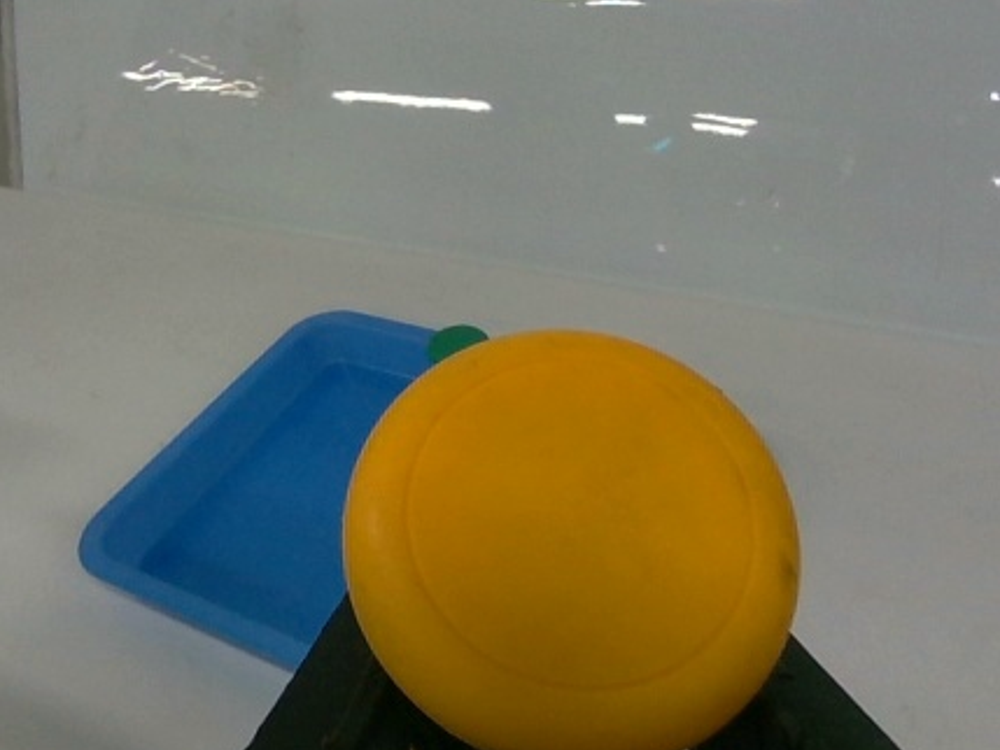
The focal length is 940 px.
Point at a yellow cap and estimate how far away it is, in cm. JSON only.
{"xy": [574, 550], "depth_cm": 7.1}
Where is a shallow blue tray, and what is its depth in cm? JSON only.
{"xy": [222, 536], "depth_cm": 55.5}
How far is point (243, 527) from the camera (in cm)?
56.0
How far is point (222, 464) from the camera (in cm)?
59.9
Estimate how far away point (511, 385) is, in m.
0.08
